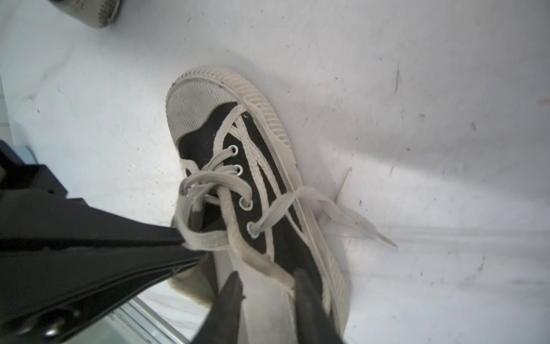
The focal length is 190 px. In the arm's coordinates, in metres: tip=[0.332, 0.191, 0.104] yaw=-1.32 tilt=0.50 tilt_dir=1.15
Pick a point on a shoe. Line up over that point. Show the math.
Shoe: pixel (243, 209)
Spot straight below the gripper: (288, 247)
Offset right in the picture ≈ -0.025 m
Offset up in the picture ≈ 0.025 m
Picture right, in the arm's axes = (cos(yaw), sin(yaw)) = (cos(-1.32), sin(-1.32)) = (0.248, -0.969)
Picture up, in the arm's axes = (-sin(yaw), cos(yaw)) = (0.969, 0.248)
Move = offset right × picture right + offset up × picture up = -0.025 × (0.248, -0.969) + 0.025 × (0.969, 0.248) = (0.018, 0.030) m
Goal = tip + move = (0.332, 0.191) + (0.018, 0.030) = (0.350, 0.221) m
Distance to move = √(0.018² + 0.030²) = 0.035 m
Lined up before the move (within 0.02 m)? 0.035 ≥ 0.02, so no
